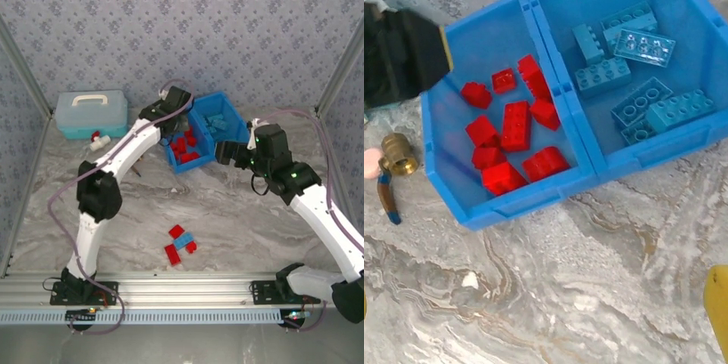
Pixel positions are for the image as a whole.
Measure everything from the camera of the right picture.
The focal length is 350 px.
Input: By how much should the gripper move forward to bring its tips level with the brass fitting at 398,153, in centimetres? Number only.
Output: 36
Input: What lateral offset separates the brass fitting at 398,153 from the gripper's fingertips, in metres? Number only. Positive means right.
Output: -0.18
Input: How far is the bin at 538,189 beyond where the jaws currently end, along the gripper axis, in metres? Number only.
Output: 0.24
